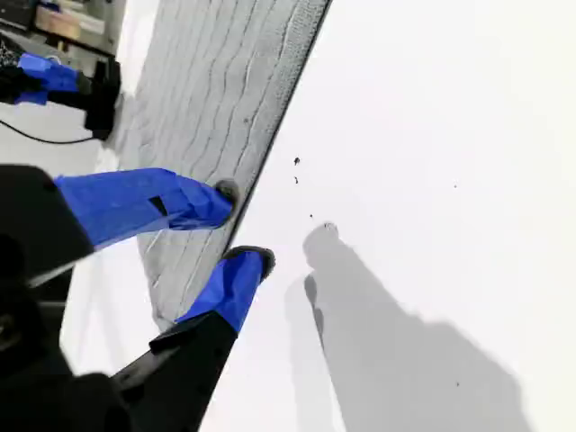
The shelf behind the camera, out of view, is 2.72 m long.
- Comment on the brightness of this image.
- The image is very bright, with the white surface looking washed out.
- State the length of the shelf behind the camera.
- 2.72 m
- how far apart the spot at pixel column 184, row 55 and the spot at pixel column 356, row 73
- Approx. 209mm.
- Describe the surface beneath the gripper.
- It is a plain white surface with a few small dark specks.
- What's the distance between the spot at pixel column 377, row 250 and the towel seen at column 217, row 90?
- Approx. 167mm.
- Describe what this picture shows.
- Black gripper fingers wrapped in blue tape are beside a flat grey item with wavy lines, with shadows falling on a white surface.
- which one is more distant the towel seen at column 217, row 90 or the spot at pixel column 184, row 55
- The spot at pixel column 184, row 55.
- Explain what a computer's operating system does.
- It manages the computer's hardware and lets other programs run on it.
